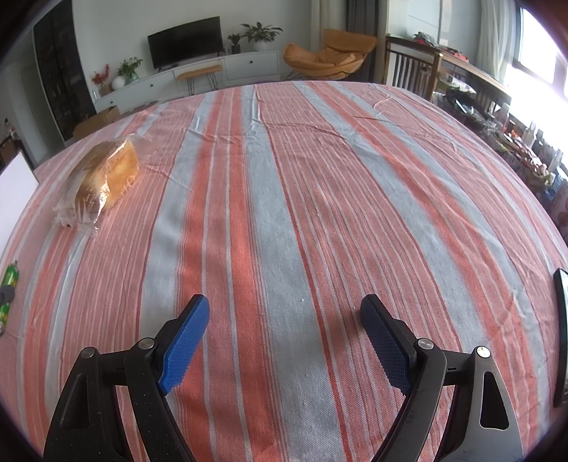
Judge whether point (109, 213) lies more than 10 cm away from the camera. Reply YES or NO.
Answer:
YES
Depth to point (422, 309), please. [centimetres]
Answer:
11.4 cm
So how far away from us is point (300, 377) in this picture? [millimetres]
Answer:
96 mm
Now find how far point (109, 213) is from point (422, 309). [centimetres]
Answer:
27.8 cm
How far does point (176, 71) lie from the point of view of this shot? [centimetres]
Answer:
187.4 cm
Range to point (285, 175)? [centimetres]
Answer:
19.5 cm
